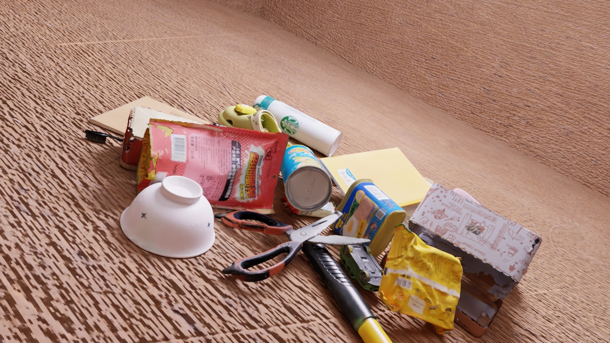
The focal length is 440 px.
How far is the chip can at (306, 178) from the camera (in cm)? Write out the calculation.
Edges: (306, 146), (306, 212)
Real size parallel to the image plane ≈ 11.0 cm
Size in pixels = 212 − 146 = 66 px
Distance from the camera = focal length × real size / size in pixels = 440 × 11.0 / 66 = 73.3 cm
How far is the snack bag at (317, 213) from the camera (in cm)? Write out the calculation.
Edges: (283, 205), (335, 210)
Real size parallel to the image plane ≈ 8.7 cm
Size in pixels = √((335 − 283)² + (210 − 205)²) = 52 px
Distance from the camera = focal length × real size / size in pixels = 440 × 8.7 / 52 = 73.6 cm
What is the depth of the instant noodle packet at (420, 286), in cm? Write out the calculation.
Edges: (384, 261), (459, 297)
Real size parallel to the image plane ≈ 10.8 cm
Size in pixels = √((459 − 384)² + (297 − 261)²) = 83 px
Distance from the camera = focal length × real size / size in pixels = 440 × 10.8 / 83 = 57.3 cm
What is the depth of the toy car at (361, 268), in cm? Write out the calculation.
Edges: (347, 245), (377, 291)
Real size parallel to the image plane ≈ 7.7 cm
Size in pixels = √((377 − 347)² + (291 − 245)²) = 55 px
Distance from the camera = focal length × real size / size in pixels = 440 × 7.7 / 55 = 61.6 cm
